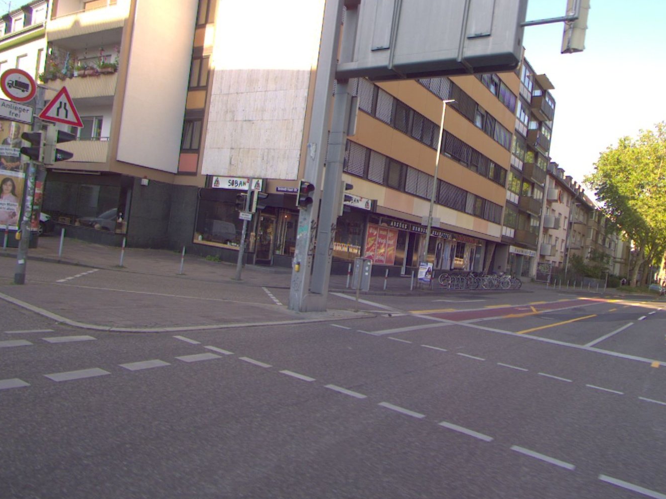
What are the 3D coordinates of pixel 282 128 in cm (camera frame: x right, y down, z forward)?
(-197, -466, 2008)

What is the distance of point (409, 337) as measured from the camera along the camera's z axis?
9501 millimetres

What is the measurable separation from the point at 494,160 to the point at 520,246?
10988 millimetres

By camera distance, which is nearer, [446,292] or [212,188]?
[212,188]

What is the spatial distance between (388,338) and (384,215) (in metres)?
15.5

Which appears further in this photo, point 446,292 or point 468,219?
point 468,219

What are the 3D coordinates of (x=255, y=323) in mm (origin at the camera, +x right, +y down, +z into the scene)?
(-1371, 1280, 9132)

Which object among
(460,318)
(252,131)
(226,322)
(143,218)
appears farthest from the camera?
(143,218)

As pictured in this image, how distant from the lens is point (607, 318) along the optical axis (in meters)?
20.0

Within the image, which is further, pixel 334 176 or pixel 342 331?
pixel 334 176

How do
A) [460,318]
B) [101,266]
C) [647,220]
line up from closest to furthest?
[460,318] → [101,266] → [647,220]

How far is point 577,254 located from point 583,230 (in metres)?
4.11

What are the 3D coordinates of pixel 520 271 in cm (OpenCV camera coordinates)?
(1745, 194, 4453)

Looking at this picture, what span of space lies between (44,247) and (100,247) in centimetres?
261

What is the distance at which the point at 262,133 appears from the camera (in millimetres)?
20713

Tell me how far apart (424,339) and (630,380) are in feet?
11.7

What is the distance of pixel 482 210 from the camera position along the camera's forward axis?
34694 mm

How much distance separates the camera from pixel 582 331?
1415 cm

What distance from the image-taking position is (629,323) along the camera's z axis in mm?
18338

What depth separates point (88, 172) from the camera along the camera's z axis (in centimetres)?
2285

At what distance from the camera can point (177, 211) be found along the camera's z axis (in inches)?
935

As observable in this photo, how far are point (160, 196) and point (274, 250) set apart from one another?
5.96 meters

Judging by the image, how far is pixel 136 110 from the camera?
22070mm
